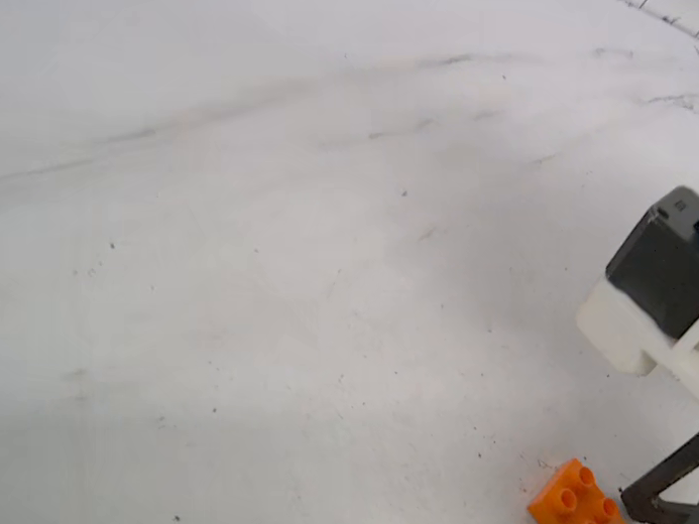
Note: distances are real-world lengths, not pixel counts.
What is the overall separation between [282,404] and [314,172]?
104 millimetres

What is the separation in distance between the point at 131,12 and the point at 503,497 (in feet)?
0.766

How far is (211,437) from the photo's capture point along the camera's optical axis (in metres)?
0.220

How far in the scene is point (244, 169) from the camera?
0.939 ft

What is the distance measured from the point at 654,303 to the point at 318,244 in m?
0.139

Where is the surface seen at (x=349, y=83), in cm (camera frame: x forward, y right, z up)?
(34.6, 0.4, 7.6)

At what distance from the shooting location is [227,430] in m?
0.224

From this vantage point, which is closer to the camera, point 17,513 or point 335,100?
point 17,513

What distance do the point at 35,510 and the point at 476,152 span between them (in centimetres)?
26.0

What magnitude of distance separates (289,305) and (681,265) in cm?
13.9

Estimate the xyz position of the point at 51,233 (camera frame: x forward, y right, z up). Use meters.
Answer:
(0.237, -0.092, 0.006)

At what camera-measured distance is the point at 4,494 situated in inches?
7.42

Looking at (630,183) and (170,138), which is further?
(630,183)

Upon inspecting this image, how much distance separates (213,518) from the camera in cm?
20.6

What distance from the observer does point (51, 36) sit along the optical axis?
280 millimetres

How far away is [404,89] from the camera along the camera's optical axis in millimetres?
364

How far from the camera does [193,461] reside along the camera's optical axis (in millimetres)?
214

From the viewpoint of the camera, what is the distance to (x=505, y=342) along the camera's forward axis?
300 millimetres

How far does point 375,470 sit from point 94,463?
0.092 m

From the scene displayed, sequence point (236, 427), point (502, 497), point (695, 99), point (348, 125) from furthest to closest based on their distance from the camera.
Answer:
point (695, 99) > point (348, 125) > point (502, 497) > point (236, 427)

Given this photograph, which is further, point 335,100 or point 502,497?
point 335,100

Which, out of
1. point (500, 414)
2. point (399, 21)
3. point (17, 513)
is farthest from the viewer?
point (399, 21)

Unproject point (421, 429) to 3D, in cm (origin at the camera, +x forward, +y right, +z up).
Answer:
(25.6, 2.9, -6.2)
